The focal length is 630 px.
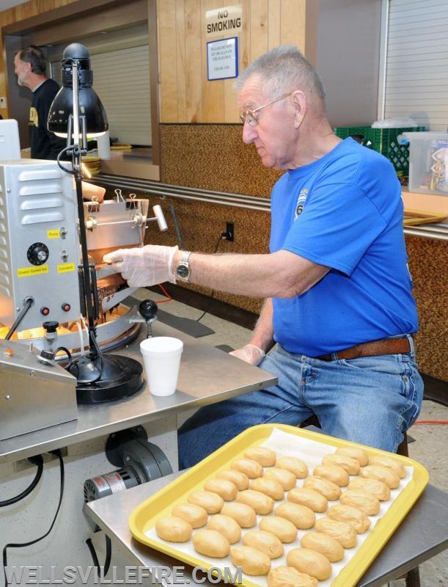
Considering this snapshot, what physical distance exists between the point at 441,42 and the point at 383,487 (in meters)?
2.59

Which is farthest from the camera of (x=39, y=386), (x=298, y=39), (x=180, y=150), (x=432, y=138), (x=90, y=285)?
(x=180, y=150)

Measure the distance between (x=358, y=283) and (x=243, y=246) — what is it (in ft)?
7.78

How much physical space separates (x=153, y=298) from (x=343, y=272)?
3.37m

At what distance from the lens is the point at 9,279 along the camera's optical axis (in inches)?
53.2

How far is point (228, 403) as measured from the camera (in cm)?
173

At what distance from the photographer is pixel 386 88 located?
332 centimetres

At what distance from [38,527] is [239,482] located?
2.00 feet

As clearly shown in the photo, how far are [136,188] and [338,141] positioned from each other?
3053 mm

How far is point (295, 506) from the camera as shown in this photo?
0.99 meters

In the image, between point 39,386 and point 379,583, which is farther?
point 39,386

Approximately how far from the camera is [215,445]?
5.45 feet

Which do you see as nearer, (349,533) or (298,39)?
(349,533)

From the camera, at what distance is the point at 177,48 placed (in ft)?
13.7

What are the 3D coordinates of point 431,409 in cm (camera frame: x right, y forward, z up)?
(94, 284, -53)

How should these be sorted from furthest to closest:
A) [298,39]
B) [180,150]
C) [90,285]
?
[180,150] > [298,39] > [90,285]

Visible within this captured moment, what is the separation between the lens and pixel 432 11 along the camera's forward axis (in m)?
2.99

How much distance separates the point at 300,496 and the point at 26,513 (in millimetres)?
703

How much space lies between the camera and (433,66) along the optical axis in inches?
119

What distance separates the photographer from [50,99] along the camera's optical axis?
4785mm

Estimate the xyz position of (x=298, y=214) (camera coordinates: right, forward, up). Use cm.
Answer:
(20, 170, 21)

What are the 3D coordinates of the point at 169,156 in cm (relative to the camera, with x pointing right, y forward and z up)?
(-39, 444, 96)
